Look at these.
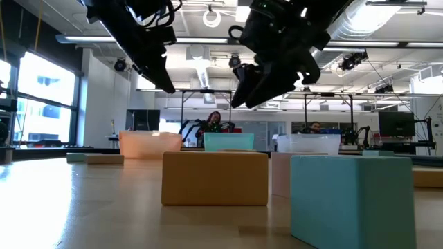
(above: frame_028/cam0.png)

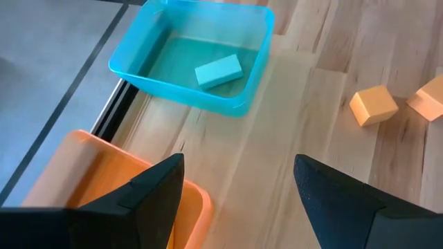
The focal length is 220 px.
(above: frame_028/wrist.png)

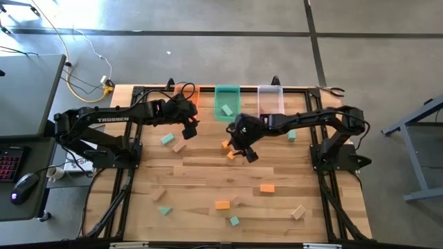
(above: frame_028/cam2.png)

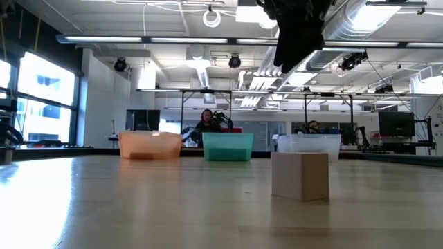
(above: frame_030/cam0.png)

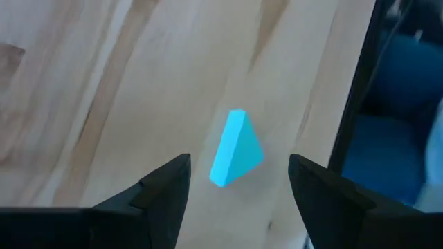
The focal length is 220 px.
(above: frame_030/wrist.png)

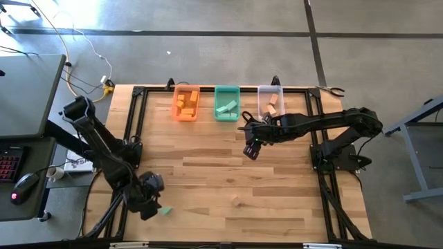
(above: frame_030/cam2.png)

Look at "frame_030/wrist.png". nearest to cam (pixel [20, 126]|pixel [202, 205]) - Pixel [20, 126]
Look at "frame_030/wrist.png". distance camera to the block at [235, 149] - 6.9 inches
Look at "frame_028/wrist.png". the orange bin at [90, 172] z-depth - 11.8 inches
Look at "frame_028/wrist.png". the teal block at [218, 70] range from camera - 11.9 inches
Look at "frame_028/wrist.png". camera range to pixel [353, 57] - 11.2 inches
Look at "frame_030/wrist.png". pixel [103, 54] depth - 6.4 inches
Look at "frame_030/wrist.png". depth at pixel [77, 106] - 6.3 inches
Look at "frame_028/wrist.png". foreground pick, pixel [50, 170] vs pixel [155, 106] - Pixel [50, 170]
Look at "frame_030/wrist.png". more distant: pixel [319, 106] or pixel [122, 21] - Pixel [319, 106]
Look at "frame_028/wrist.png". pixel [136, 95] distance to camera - 13.4 inches
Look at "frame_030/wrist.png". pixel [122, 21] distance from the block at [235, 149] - 5.1 inches
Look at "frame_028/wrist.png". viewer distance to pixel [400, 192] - 8.7 inches
